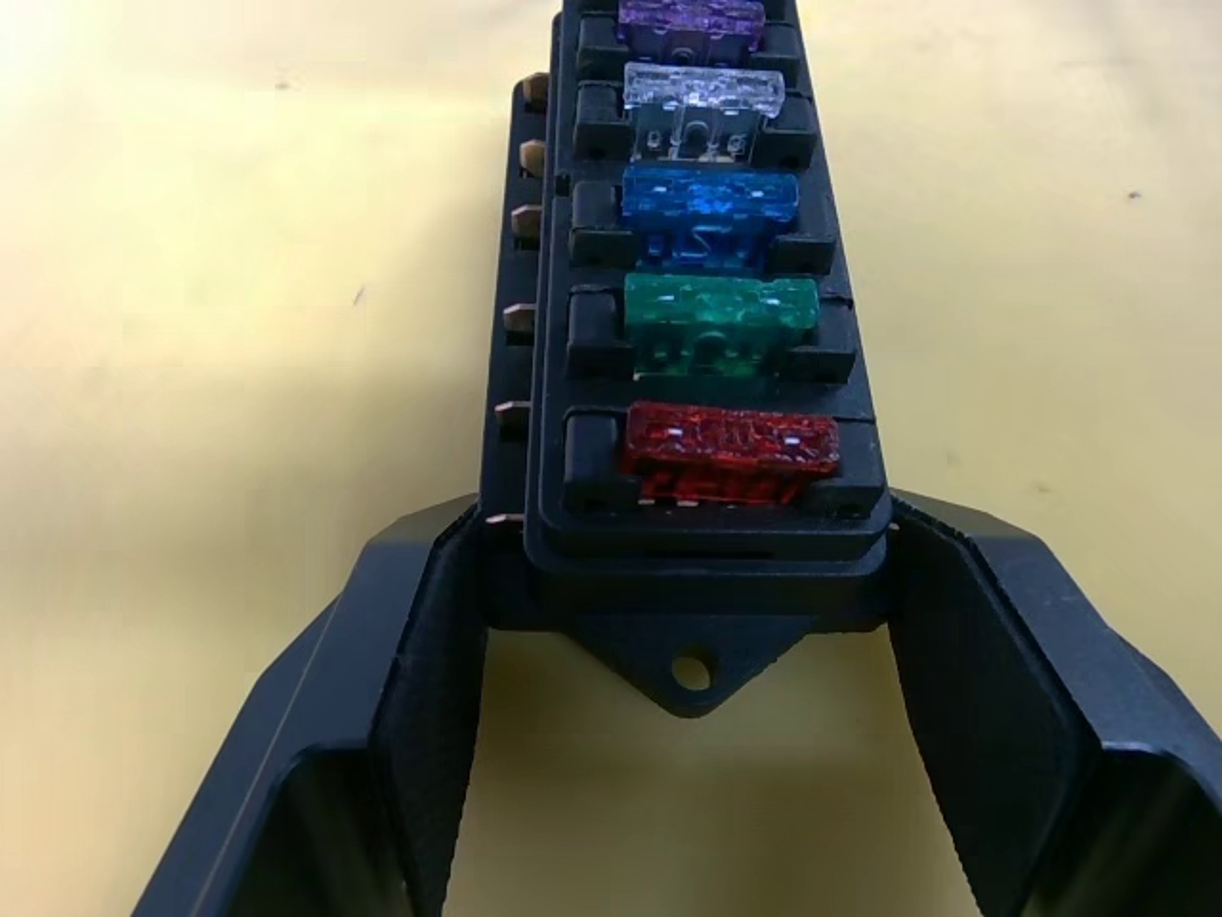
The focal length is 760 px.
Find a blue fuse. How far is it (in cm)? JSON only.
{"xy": [701, 218], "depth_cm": 9.3}
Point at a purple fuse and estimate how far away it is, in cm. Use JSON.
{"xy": [707, 33], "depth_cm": 11.1}
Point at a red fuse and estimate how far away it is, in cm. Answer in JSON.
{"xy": [690, 453], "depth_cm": 7.5}
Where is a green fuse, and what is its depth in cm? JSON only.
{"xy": [694, 325], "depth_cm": 8.4}
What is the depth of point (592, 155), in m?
0.10
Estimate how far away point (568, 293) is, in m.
0.09
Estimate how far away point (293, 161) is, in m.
0.14
